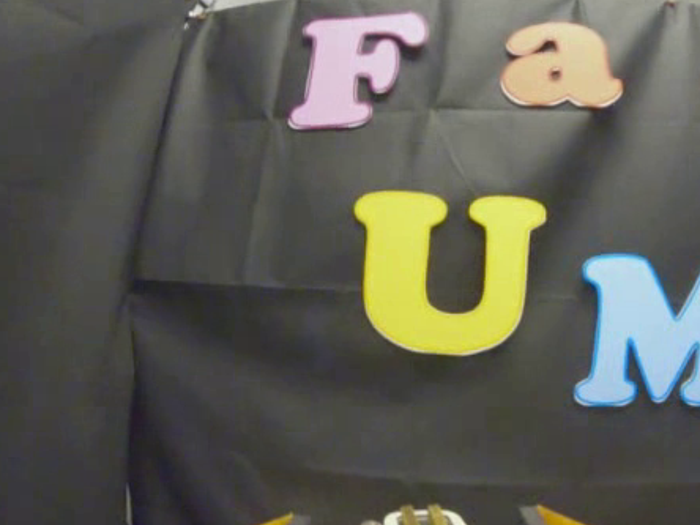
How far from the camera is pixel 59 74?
89.5 cm

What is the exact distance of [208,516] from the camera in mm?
1004

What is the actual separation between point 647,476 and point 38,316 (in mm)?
1247

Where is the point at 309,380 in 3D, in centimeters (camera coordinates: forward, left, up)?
(98.7, 8.5, -26.9)

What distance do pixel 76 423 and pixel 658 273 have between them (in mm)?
1229

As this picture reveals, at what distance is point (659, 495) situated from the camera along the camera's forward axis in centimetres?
73.2

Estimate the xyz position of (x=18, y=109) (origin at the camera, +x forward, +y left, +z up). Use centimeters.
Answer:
(80.6, 67.7, 35.9)

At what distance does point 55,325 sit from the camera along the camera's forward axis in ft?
2.970

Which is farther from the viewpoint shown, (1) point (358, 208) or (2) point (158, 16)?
(2) point (158, 16)

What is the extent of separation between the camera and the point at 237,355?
3.427 feet

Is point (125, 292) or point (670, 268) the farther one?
point (125, 292)

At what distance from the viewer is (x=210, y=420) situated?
3.405 ft

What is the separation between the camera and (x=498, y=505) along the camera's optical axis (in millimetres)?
831

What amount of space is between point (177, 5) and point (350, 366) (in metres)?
1.238

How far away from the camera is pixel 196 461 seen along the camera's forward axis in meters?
1.033

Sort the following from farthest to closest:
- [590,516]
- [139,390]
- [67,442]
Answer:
[139,390] → [67,442] → [590,516]

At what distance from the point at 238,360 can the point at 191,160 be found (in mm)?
574

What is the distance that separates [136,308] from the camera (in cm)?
113.9

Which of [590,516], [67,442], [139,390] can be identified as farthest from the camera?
[139,390]

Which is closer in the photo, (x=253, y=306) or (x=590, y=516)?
(x=590, y=516)

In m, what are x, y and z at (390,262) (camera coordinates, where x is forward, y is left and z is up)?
(0.976, -0.078, 0.000)

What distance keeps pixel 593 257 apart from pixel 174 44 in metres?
1.251

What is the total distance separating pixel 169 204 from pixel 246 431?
632 mm
